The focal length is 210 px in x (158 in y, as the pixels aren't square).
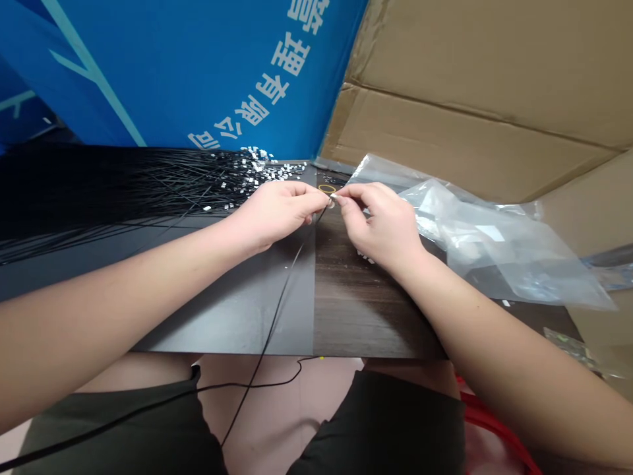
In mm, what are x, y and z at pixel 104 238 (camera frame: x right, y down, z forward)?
(-270, 1, 252)

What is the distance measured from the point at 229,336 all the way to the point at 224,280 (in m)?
0.081

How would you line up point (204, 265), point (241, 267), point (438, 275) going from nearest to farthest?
point (204, 265) → point (438, 275) → point (241, 267)

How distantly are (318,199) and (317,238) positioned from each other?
0.372 feet

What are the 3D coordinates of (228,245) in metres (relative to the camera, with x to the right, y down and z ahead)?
(-0.078, 0.009, 0.179)

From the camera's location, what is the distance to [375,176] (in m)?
0.424

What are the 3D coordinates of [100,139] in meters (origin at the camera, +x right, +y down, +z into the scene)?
(-0.326, -0.194, 0.301)

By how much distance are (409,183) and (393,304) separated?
0.317m

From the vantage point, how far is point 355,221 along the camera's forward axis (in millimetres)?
238

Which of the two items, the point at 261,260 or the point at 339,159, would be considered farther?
the point at 339,159

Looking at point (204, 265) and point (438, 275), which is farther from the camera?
point (438, 275)

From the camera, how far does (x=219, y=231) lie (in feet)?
0.584

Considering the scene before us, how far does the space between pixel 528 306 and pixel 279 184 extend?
443mm

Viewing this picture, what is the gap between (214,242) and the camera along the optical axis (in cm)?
17.3

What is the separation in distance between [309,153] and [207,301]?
0.419 m

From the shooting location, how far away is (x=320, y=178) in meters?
0.439

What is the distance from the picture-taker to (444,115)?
33.4 centimetres

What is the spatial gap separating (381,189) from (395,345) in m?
0.226

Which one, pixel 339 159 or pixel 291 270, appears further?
pixel 339 159

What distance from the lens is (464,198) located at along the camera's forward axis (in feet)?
1.422

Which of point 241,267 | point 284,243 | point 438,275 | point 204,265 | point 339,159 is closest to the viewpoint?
point 204,265

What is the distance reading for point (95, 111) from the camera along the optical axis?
265 millimetres

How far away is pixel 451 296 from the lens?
217 millimetres
